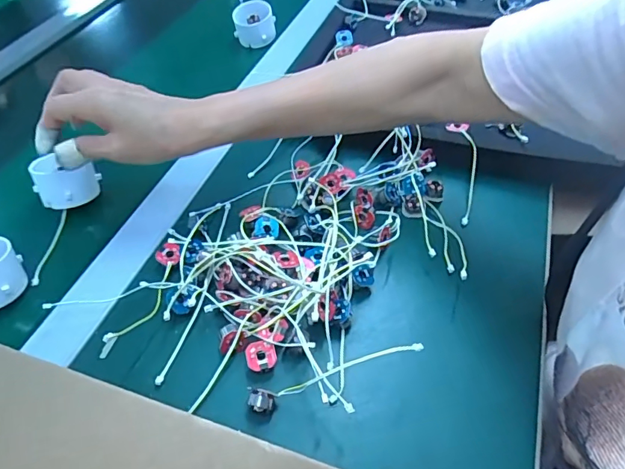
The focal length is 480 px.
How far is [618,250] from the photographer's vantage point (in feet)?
0.807

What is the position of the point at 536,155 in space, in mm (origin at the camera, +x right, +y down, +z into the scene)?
(195, -70, 427)

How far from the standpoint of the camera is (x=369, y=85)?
0.353 metres

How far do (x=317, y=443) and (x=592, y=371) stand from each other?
0.157 meters

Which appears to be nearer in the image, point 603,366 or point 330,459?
point 603,366

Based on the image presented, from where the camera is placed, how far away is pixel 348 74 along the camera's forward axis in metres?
0.354

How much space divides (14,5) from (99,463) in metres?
0.857

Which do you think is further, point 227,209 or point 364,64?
point 227,209

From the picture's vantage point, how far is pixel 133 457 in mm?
226

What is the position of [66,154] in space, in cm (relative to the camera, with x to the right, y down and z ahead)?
(-18.4, -6.0, 34.5)

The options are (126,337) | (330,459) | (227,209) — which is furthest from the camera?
(227,209)

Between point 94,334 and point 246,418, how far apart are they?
124 millimetres

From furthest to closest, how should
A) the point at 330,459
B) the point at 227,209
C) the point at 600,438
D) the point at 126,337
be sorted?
the point at 227,209 → the point at 126,337 → the point at 330,459 → the point at 600,438

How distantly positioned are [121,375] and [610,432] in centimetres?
28.2

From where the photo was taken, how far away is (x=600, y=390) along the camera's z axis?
0.249 metres

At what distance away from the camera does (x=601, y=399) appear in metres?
0.248

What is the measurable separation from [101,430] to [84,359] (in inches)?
3.91

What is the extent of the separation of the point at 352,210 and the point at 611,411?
22.4 cm

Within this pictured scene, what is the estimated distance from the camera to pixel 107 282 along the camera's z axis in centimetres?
35.8

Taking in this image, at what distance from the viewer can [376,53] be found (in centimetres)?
35.9

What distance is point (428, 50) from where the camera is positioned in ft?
1.145

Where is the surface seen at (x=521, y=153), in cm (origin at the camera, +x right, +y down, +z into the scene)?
(18.3, -7.2, 42.9)
